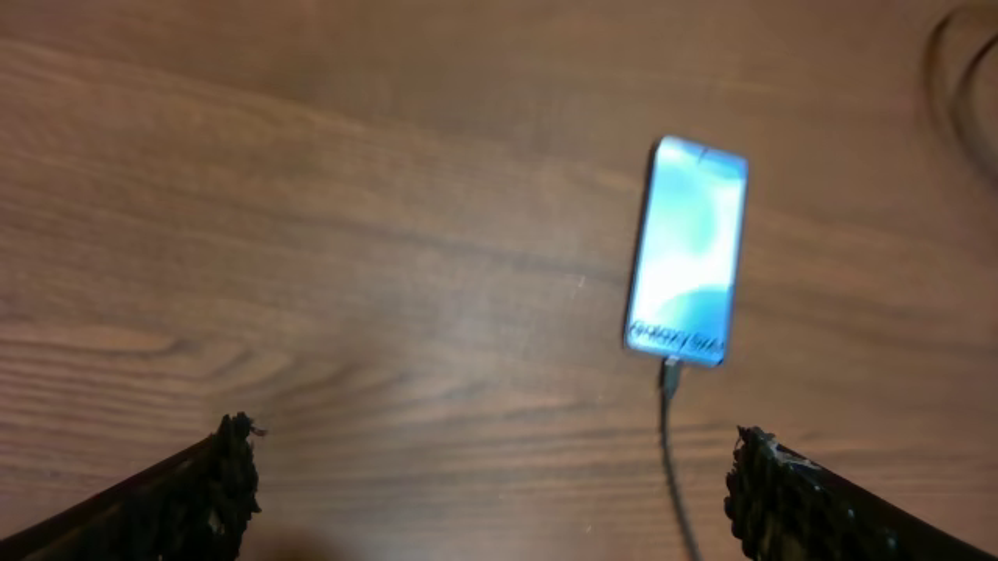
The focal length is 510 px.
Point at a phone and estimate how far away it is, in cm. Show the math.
Location: (677, 328)
Opposite edges: (673, 357), (702, 146)
Size in the image = √((702 − 673)² + (357 − 146)²) = 213 px
Physical size ≈ 15.7 cm
Distance from the camera = focal length × physical size ÷ size in the image = 510 × 15.7 ÷ 213 = 37.6 cm
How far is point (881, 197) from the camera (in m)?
0.409
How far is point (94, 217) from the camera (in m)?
0.301
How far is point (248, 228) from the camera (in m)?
0.317
